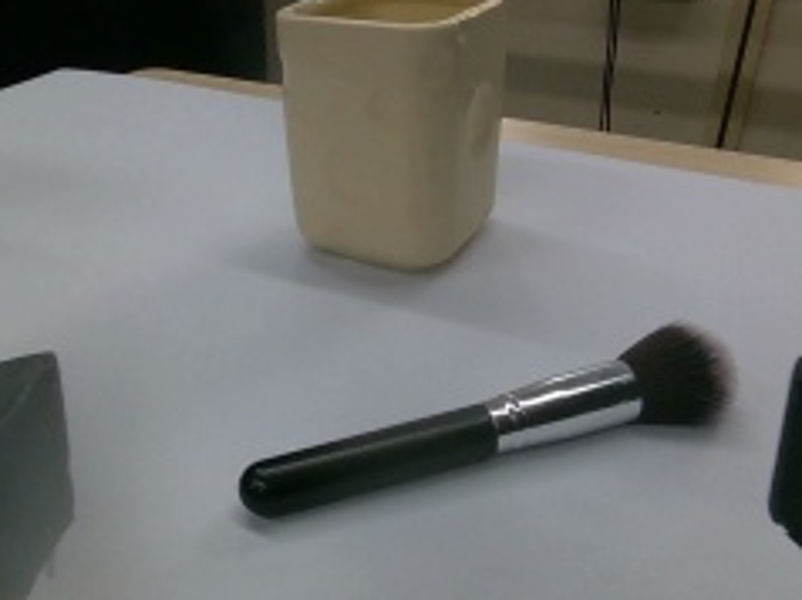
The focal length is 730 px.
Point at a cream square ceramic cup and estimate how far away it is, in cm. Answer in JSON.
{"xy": [392, 48], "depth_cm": 27.5}
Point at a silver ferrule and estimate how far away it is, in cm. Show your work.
Pixel: (584, 402)
Edges: (494, 424), (634, 389)
Span in the image = √((634 - 494)² + (424 - 389)²) = 144 px
Physical span ≈ 4.8 cm
Distance from the camera = focal length × physical span / span in the image = 730 × 4.8 / 144 = 24.3 cm
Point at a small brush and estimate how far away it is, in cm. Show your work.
Pixel: (665, 389)
Edges: (248, 469), (729, 365)
Span in the image = √((729 - 248)² + (469 - 365)²) = 492 px
Physical span ≈ 15.5 cm
Distance from the camera = focal length × physical span / span in the image = 730 × 15.5 / 492 = 23.0 cm
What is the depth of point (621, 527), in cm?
20.9
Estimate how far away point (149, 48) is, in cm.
136.6
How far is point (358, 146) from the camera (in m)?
0.30
